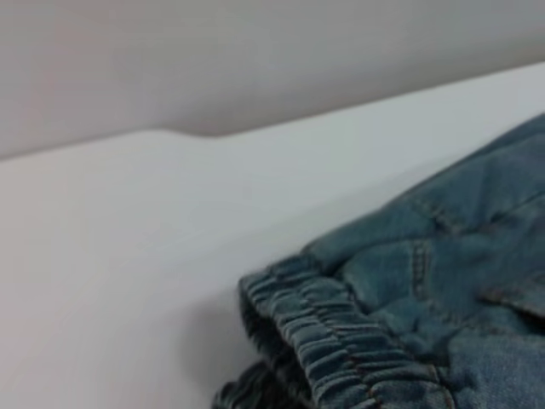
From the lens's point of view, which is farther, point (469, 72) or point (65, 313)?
point (469, 72)

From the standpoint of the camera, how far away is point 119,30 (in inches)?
12.39

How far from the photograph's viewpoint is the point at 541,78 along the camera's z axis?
0.446 meters

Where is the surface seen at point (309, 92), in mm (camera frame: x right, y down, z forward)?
(34, -91, 412)

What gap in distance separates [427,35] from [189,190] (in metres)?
0.218

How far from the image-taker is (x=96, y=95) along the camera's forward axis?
0.346 m

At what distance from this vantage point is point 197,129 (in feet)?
1.321

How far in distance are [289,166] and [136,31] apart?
0.139 metres

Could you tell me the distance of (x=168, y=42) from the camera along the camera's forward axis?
0.332 metres

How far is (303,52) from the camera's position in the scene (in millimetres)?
377

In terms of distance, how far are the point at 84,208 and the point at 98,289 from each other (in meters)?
0.065

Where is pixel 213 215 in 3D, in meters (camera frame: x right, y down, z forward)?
(-0.037, 0.006, 0.355)

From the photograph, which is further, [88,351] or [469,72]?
[469,72]

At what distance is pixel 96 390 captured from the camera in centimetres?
28.2

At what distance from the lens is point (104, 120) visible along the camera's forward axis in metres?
0.366

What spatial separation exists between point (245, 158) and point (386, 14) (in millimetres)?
144

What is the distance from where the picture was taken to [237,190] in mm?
369

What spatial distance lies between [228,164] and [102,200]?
0.093 m

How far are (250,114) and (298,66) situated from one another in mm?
53

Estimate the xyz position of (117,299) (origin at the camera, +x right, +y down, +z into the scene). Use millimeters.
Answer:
(-91, 56, 316)
